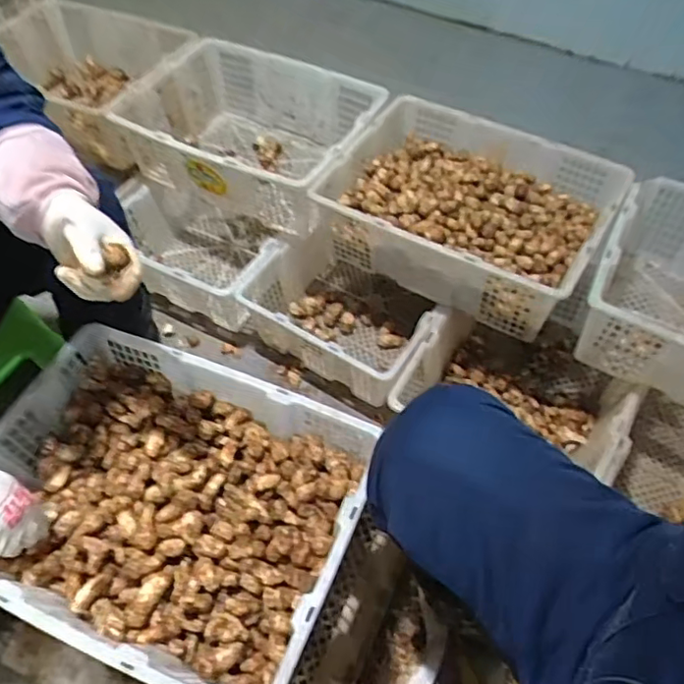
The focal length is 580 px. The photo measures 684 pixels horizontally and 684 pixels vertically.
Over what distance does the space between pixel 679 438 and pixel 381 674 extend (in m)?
0.728

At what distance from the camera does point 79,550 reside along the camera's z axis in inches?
28.77

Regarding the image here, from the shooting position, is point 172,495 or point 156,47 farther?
point 156,47

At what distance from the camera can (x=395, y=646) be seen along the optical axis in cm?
92.8

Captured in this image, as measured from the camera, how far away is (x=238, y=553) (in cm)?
73.8

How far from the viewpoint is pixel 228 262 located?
144.4 centimetres

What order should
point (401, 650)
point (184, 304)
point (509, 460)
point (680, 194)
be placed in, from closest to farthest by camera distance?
point (509, 460), point (401, 650), point (680, 194), point (184, 304)

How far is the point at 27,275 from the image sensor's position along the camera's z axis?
83.9 cm

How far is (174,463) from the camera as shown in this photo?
2.559 feet

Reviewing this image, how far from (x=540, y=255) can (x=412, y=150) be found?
1.243ft

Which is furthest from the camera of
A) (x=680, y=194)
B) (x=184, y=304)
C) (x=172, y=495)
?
(x=184, y=304)

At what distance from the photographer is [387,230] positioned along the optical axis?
1.020m

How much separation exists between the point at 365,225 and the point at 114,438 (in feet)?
1.816

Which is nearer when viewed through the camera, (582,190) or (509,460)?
(509,460)

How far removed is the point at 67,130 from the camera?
1322mm

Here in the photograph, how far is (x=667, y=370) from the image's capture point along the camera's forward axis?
0.934 meters

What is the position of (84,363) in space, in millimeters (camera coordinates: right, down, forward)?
(-389, 32, 876)

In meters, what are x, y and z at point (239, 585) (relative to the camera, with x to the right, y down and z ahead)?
(-0.128, 0.304, 0.727)

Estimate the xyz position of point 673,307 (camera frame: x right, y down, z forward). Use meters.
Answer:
(0.635, -0.067, 1.112)

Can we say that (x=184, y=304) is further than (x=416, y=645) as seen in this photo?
Yes

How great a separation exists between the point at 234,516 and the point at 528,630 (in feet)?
1.291

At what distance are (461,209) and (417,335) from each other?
9.86 inches

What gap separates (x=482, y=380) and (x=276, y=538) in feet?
1.956
